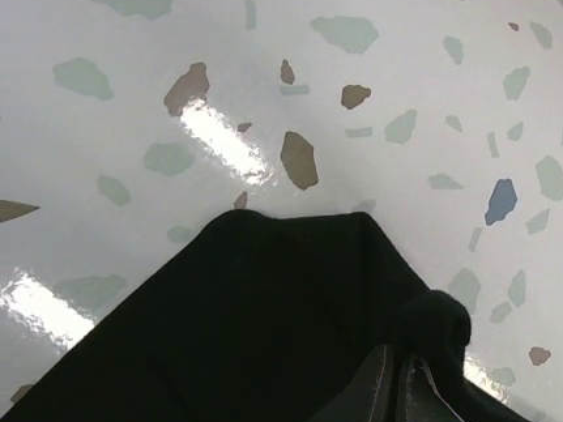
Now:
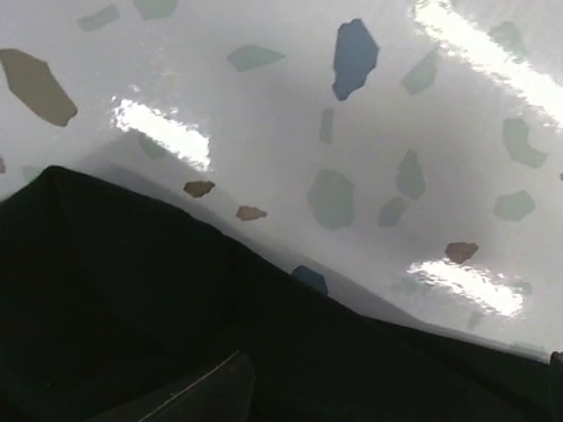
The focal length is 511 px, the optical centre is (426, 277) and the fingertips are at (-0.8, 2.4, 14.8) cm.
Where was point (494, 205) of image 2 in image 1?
out of view
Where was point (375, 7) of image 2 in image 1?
[520, 175]
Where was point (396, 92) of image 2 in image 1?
[521, 229]
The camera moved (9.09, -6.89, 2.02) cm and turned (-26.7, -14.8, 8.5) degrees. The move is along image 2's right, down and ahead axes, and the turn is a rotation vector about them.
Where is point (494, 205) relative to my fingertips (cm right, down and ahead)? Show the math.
Same point in image 1: out of view, so can't triangulate
Depth by eye: about 17.0 cm
Right of the camera = (x - centre x) * depth / focal length = (494 - 426) * 17.0 / 511 = 2.3 cm
Down from the camera = (y - centre y) * depth / focal length = (205 - 277) * 17.0 / 511 = -2.4 cm
Offset = (right, down, depth) - fingertips = (2.3, -2.4, 17.0) - (-0.8, 2.4, 14.8) = (3.1, -4.8, 2.2) cm
Between the fingers? no
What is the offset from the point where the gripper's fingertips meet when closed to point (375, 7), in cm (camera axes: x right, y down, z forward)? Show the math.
Same point in image 1: (520, 175)
Lens distortion: small
With the camera's turn undone = (520, 175) rotated by (26.7, 14.8, -8.5) degrees = (671, -183)
Parallax in x = 671 - 375 = 296 px
Pixels from centre = 671 - 426 = 245 px
Depth = (focal length * move right - pixels from centre * move ahead) / parallax = (511 * 9.09 - 245 * 2.02) / 296 = (4644.99 - 494.9) / 296 = 4150.09 / 296 = 14.0 cm
Right of the camera = (x - centre x) * depth / focal length = (375 - 426) * 14.0 / 511 = -1.4 cm
Down from the camera = (y - centre y) * depth / focal length = (7 - 277) * 14.0 / 511 = -7.4 cm
Offset = (right, down, depth) - fingertips = (-1.4, -7.4, 14.0) - (-0.8, 2.4, 14.8) = (-0.6, -9.8, -0.8) cm
Between the fingers? no
